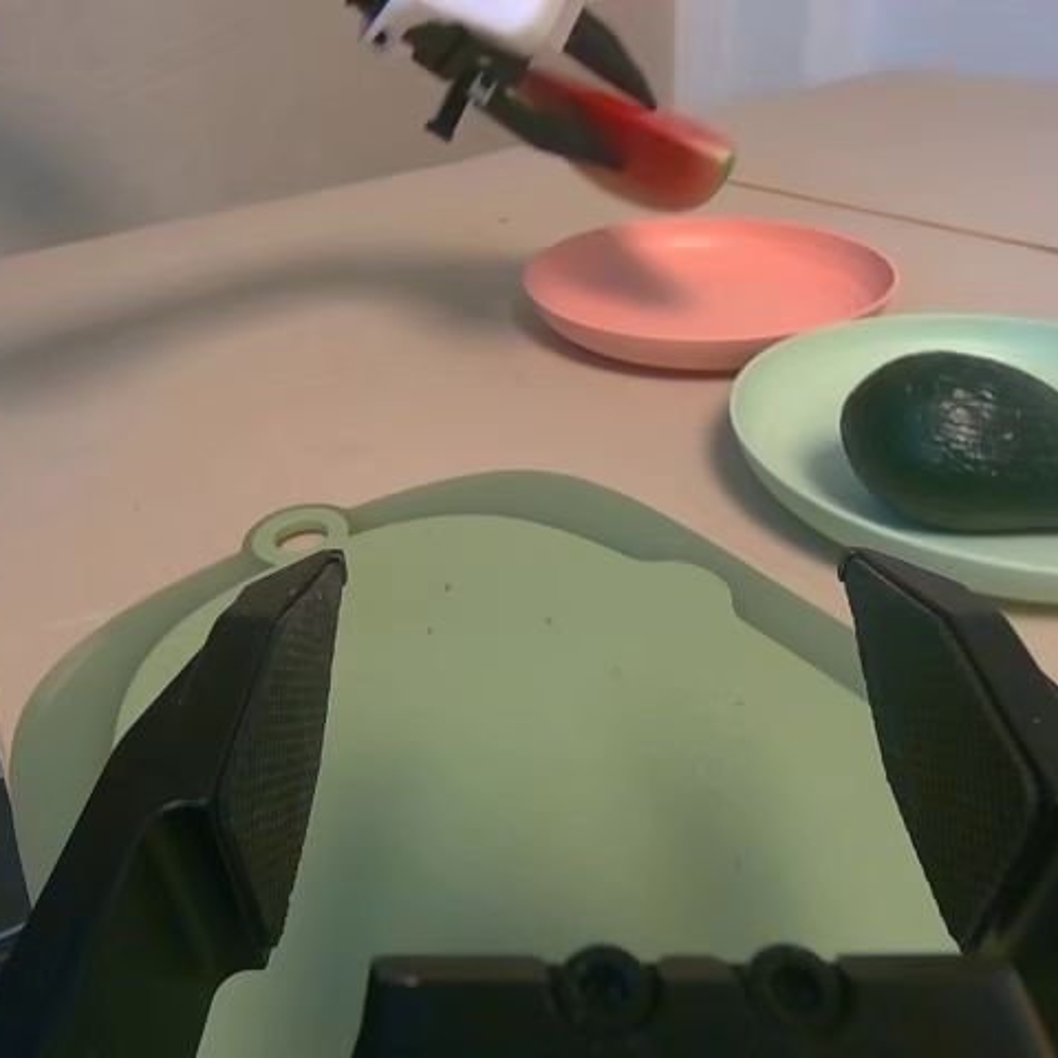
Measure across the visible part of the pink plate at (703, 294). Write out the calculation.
True span ≈ 18.2 cm
Edges: (530, 294), (891, 294)
Span in pixels = 891 − 530 = 361 px
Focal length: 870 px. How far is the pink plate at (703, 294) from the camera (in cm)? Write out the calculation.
Depth = focal length × true span / span in pixels = 870 × 18.2 / 361 = 43.9 cm
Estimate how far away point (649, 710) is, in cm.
24.2
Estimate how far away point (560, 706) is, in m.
0.245
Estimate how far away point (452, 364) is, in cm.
44.1
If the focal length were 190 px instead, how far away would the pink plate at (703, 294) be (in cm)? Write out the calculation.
Depth = focal length × true span / span in pixels = 190 × 18.2 / 361 = 9.6 cm
